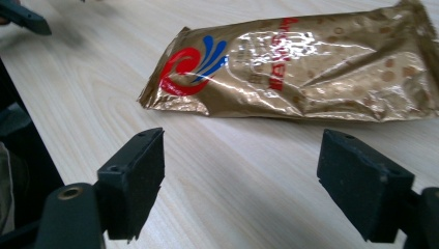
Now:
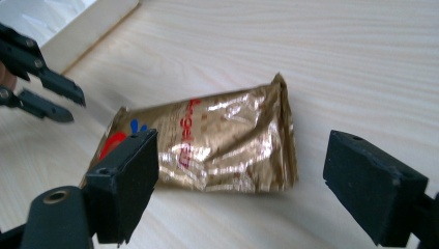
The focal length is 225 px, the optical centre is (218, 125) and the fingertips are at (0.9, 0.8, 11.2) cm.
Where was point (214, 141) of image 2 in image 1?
[318, 64]
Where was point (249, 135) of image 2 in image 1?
[368, 59]
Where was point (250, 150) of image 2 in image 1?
[370, 76]
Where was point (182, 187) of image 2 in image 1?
[272, 111]
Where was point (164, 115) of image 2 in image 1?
[249, 32]
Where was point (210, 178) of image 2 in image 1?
[312, 104]
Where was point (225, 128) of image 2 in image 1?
[333, 50]
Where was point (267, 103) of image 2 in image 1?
[393, 26]
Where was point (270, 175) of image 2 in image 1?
[406, 103]
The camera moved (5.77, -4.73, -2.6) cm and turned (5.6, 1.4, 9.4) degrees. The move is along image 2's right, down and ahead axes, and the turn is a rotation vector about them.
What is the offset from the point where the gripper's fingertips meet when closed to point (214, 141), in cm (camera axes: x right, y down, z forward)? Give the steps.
Match in image 1: (318, 64)
Lens distortion: small
With the camera's turn undone = (318, 64) rotated by (-5.6, -1.4, -9.4) degrees = (300, 73)
Parallax in x = 300 - 214 = 86 px
Pixels from centre = 300 - 218 = 82 px
Depth = (focal length * move right - pixels from centre * move ahead) / parallax = (225 * 5.77 - 82 * (-2.6)) / 86 = (1298.25 - (-213.2)) / 86 = 1511.45 / 86 = 17.6 cm
Right of the camera = (x - centre x) * depth / focal length = (214 - 218) * 17.6 / 225 = -0.3 cm
Down from the camera = (y - centre y) * depth / focal length = (141 - 125) * 17.6 / 225 = 1.3 cm
Offset = (right, down, depth) - fingertips = (-0.3, 1.3, 17.6) - (0.9, 0.8, 11.2) = (-1.2, 0.5, 6.4) cm
Would the fingertips close on that exact spot? no
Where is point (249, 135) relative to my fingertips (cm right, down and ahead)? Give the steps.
Match in image 1: (368, 59)
Lens distortion: small
With the camera's turn undone = (368, 59) rotated by (-5.6, -1.4, -9.4) degrees = (346, 61)
Parallax in x = 346 - 249 = 97 px
Pixels from centre = 346 - 218 = 128 px
Depth = (focal length * move right - pixels from centre * move ahead) / parallax = (225 * 5.77 - 128 * (-2.6)) / 97 = (1298.25 - (-332.8)) / 97 = 1631.05 / 97 = 16.8 cm
Right of the camera = (x - centre x) * depth / focal length = (249 - 218) * 16.8 / 225 = 2.3 cm
Down from the camera = (y - centre y) * depth / focal length = (135 - 125) * 16.8 / 225 = 0.7 cm
Offset = (right, down, depth) - fingertips = (2.3, 0.7, 16.8) - (0.9, 0.8, 11.2) = (1.4, -0.1, 5.6) cm
Would the fingertips close on that exact spot? no
